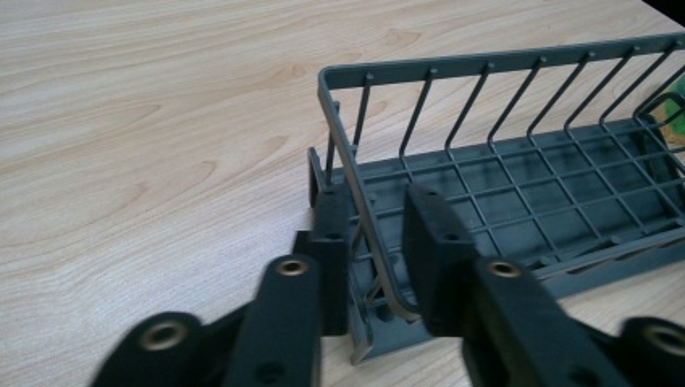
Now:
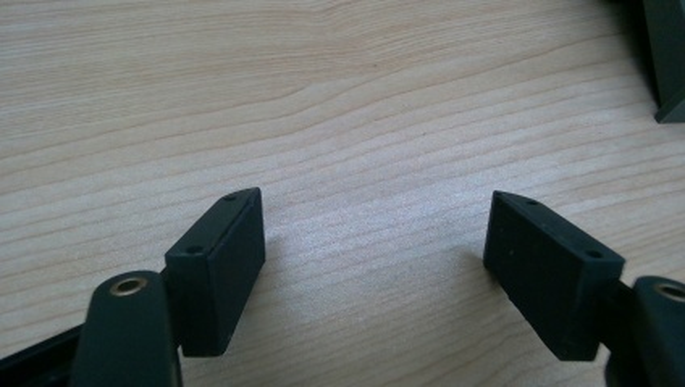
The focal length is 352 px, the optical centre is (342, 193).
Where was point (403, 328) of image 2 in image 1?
out of view
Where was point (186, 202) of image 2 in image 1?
out of view
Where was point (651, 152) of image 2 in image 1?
out of view
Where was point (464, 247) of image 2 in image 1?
out of view
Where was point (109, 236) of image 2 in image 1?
out of view
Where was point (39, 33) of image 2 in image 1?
out of view
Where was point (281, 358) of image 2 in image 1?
out of view
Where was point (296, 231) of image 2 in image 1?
out of view
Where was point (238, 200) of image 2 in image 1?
on the gripper
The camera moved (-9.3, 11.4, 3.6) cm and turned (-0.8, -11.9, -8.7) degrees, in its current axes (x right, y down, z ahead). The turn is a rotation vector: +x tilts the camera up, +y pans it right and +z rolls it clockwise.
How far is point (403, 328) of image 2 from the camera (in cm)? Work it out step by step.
Same point in image 1: out of view, so can't triangulate
Depth ≈ 10.1 cm
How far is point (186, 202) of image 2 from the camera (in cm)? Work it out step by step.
Same point in image 1: out of view, so can't triangulate
Depth ≈ 12.0 cm
